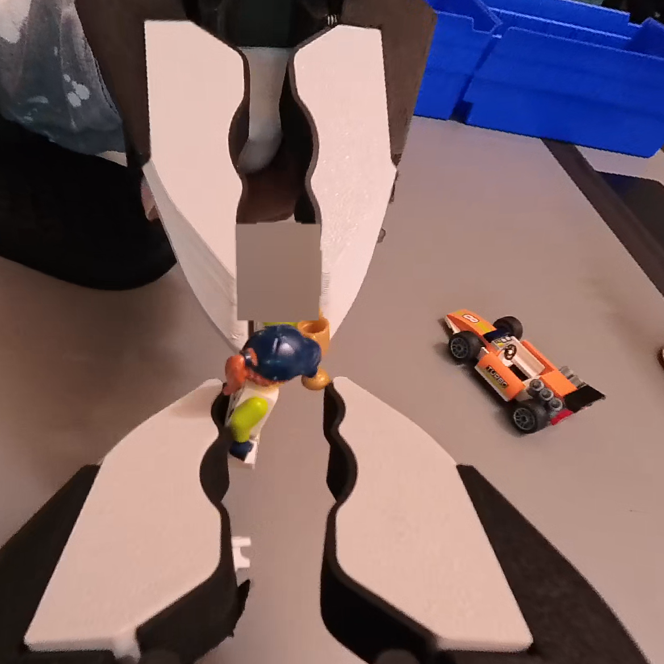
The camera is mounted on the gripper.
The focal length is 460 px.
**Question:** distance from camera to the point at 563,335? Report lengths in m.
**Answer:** 0.390

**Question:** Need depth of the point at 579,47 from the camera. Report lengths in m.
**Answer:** 0.607

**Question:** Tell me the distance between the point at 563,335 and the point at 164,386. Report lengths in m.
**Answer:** 0.309

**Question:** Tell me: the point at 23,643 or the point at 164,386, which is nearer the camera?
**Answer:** point at 23,643

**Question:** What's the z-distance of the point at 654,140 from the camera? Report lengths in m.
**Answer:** 0.704

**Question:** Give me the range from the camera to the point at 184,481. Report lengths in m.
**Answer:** 0.082

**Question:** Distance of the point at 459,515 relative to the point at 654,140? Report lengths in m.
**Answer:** 0.778

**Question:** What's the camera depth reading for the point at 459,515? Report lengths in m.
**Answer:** 0.081

